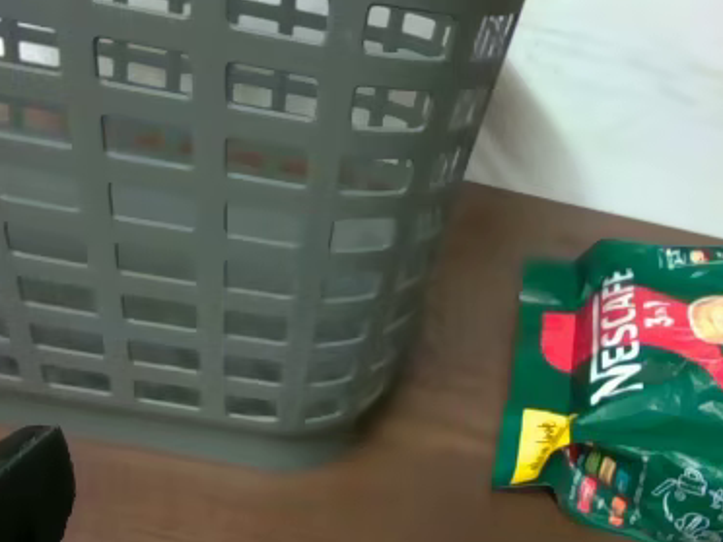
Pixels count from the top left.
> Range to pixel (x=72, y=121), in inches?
Somewhere near 7.5 inches.
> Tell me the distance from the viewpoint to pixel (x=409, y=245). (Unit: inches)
About 8.9 inches from the camera.
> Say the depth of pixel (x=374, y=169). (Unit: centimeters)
About 20.7 centimeters.
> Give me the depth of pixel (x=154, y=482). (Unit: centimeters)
Close to 29.6 centimeters.
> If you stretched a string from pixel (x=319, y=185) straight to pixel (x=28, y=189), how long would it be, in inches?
About 3.9 inches, straight-line.
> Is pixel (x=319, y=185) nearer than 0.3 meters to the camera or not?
yes
